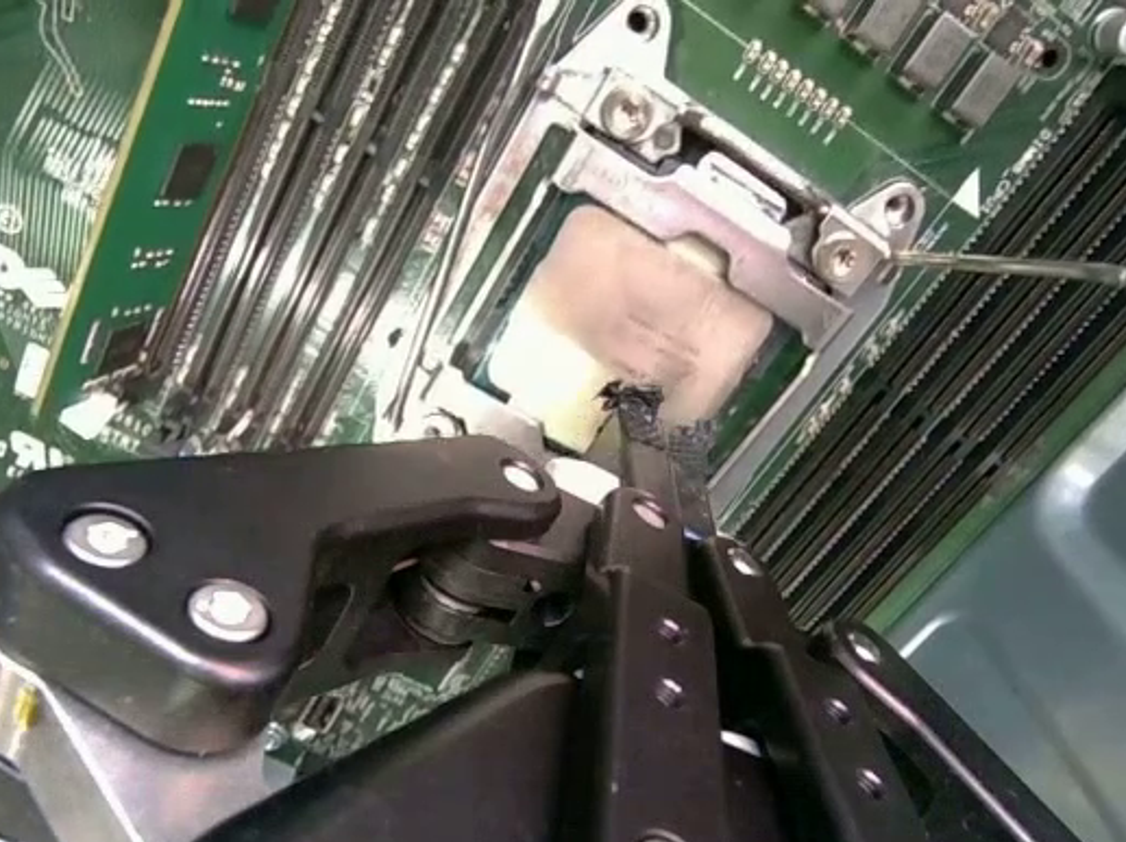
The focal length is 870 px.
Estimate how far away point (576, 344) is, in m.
0.161
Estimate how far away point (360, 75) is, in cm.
14.3
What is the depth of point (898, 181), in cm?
15.3
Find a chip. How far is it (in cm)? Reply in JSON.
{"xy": [192, 168], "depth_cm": 13.7}
